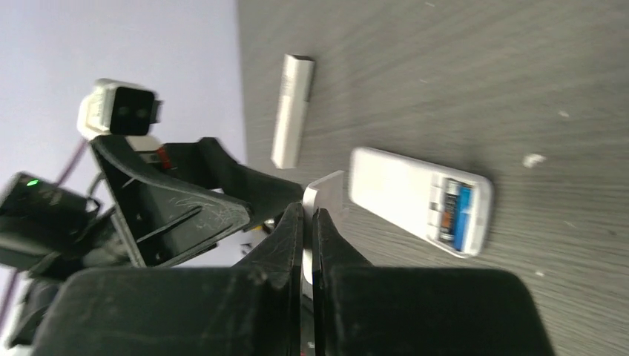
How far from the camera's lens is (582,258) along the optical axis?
0.519 feet

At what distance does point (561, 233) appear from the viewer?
0.166 m

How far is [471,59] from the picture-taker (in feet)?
0.667

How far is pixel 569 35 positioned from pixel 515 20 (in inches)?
1.21

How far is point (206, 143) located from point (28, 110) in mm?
518

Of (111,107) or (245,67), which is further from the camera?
(245,67)

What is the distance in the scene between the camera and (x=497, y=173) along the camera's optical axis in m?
0.195

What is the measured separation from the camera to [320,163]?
0.396 metres

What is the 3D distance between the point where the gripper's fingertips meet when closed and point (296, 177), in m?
0.316

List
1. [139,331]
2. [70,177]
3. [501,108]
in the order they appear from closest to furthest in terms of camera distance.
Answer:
[139,331] < [501,108] < [70,177]

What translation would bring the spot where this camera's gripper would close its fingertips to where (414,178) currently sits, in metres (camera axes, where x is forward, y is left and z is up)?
(0.084, -0.074, 0.017)

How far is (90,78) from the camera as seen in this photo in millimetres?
629

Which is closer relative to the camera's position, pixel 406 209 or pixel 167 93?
pixel 406 209

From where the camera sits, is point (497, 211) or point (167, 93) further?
point (167, 93)

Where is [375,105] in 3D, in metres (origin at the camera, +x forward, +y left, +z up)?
(0.292, -0.054, 0.067)

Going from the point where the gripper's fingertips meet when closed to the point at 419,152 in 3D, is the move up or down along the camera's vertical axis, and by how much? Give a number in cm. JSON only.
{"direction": "up", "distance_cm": 3.8}

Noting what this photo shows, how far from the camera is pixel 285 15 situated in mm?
456

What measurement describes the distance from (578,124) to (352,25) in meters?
0.221

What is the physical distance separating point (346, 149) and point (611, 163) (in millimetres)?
222

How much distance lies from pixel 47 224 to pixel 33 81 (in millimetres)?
513

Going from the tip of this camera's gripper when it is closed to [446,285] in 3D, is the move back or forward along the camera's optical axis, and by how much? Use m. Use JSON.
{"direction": "back", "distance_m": 0.116}

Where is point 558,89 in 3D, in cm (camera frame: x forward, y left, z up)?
(16.1, -12.3, 4.6)

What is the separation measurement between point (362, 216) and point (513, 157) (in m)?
0.164

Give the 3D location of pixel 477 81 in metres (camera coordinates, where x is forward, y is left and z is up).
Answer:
(0.201, -0.102, 0.062)

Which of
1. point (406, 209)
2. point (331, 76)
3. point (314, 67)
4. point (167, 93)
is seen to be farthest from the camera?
point (167, 93)

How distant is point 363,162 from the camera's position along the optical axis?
0.940 feet

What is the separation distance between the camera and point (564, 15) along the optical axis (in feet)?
0.514
